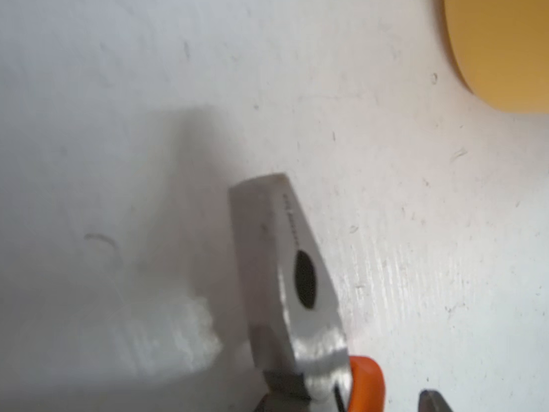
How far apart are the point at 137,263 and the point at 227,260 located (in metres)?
0.020

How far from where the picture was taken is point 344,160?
0.340ft

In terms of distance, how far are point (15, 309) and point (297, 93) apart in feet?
0.247

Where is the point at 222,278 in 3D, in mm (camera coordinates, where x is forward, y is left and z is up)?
(89, 12, -18)

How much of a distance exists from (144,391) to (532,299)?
9.20 inches

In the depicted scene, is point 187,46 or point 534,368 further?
point 534,368

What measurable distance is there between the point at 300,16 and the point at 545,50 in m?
0.075

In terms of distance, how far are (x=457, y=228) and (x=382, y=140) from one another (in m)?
0.063

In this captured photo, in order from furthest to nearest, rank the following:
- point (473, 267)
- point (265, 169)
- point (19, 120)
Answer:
point (473, 267) > point (265, 169) > point (19, 120)

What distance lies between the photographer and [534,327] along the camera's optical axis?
20.7 centimetres

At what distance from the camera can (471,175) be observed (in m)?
0.142

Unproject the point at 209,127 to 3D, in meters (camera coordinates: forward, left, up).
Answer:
(0.083, 0.015, 0.017)

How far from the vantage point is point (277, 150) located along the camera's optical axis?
93 millimetres

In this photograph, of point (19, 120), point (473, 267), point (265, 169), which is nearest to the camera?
point (19, 120)

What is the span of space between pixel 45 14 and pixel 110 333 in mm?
59

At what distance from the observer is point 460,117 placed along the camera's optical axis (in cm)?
13.2

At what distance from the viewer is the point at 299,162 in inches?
3.78

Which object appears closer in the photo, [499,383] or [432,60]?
[432,60]

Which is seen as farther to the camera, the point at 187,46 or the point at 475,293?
the point at 475,293

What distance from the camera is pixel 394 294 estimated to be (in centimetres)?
12.4

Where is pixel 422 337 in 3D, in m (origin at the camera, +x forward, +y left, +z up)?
(0.138, -0.065, -0.054)

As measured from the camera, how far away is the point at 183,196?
82 mm

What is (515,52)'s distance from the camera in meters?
0.098
